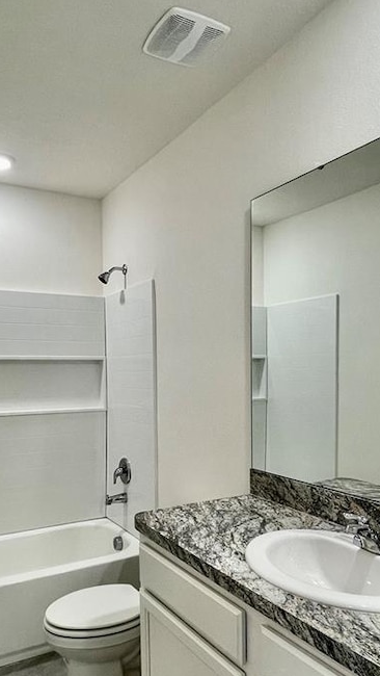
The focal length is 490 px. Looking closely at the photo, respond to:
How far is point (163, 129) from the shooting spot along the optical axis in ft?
7.82

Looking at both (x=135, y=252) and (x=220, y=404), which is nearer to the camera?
(x=220, y=404)

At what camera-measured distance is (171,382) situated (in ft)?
7.91

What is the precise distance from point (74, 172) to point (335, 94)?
165 centimetres

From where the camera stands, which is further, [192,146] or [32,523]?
[32,523]

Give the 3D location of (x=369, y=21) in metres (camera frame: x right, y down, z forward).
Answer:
(0.49, -0.87, 1.55)

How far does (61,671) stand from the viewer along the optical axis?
6.96ft

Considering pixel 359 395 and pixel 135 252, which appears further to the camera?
pixel 135 252

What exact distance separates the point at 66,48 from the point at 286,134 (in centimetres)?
81

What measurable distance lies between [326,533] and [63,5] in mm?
1761

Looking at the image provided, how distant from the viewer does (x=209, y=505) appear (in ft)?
5.56

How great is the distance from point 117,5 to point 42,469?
2325 millimetres

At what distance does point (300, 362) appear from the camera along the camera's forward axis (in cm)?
174

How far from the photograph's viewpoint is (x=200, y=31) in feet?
5.72

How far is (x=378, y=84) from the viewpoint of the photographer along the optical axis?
4.96 ft

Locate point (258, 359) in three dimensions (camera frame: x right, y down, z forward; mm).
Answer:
(251, 94, 1887)

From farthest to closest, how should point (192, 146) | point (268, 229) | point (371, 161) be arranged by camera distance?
point (192, 146) > point (268, 229) > point (371, 161)

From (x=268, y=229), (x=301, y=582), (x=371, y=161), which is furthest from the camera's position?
(x=268, y=229)

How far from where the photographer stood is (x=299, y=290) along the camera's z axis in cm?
176

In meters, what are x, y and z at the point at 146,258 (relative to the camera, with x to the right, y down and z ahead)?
(-0.24, -0.41, 2.70)

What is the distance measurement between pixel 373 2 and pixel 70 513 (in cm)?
280

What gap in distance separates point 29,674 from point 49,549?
76 centimetres

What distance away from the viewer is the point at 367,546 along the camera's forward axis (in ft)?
4.11
